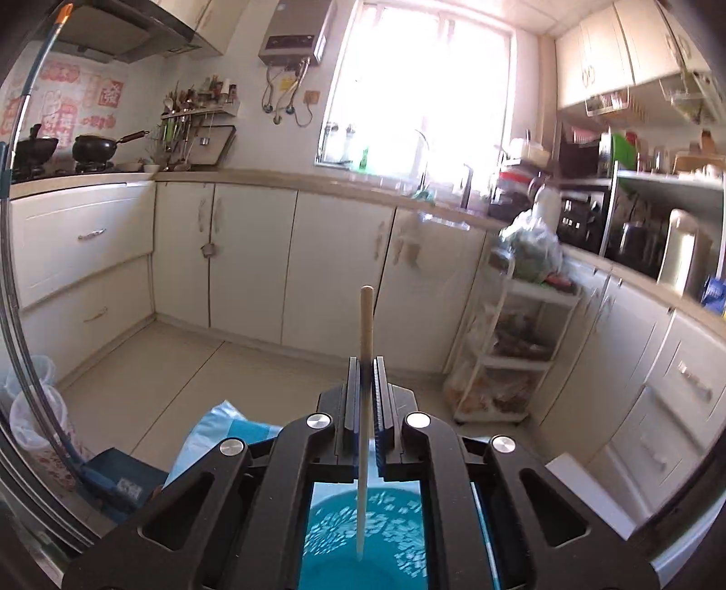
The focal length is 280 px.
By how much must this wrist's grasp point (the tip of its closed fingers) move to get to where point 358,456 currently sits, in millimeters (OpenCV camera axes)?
(0, 11, -60)

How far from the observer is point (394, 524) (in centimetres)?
15.1

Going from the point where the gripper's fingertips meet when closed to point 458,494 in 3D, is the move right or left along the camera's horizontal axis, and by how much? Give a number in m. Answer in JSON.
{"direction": "right", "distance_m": 0.023}

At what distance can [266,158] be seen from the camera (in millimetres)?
1408

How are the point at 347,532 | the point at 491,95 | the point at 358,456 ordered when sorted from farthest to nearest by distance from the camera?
the point at 491,95 → the point at 347,532 → the point at 358,456

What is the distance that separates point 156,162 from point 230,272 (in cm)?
102.2

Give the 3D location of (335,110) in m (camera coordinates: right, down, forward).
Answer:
(-0.150, -1.082, 1.371)

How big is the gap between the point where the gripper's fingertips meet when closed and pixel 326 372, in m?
1.122

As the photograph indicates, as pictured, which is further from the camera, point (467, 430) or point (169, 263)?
point (169, 263)

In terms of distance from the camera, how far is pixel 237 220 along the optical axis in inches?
40.08

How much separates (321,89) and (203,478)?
5.714 feet

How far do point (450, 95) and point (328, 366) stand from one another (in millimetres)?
1690

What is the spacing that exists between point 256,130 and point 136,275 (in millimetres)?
1040

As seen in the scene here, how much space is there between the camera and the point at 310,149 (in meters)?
1.403

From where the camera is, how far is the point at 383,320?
3.702 ft

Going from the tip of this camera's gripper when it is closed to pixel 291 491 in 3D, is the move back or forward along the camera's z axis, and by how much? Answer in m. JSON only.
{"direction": "back", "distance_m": 0.080}

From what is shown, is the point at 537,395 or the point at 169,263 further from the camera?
the point at 169,263

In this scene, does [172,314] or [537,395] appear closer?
[537,395]

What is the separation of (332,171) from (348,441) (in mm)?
1569

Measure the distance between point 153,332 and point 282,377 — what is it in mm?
742

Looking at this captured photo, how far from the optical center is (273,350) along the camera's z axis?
48.05 inches

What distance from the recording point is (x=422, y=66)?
1264 millimetres

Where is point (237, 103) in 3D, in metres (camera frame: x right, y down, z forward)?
(-0.743, -1.152, 1.269)

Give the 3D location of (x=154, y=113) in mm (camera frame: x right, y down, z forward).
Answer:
(-1324, -1169, 1127)

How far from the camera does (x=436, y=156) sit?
143.1 centimetres

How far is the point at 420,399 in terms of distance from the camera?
3.638ft

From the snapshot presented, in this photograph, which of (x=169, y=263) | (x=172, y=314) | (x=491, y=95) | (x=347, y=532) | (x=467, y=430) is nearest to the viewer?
(x=347, y=532)
